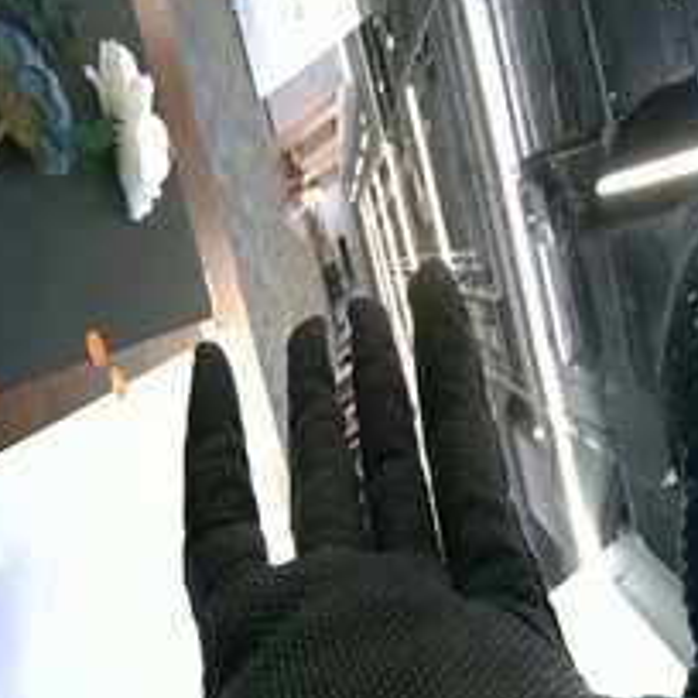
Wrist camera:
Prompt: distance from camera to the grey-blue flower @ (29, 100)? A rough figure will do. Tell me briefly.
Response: I'd say 194 mm.

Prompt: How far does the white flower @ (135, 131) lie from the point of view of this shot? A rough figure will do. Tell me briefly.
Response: That's 280 mm.

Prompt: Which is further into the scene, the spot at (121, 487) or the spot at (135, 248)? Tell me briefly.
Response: The spot at (135, 248) is the more distant one.

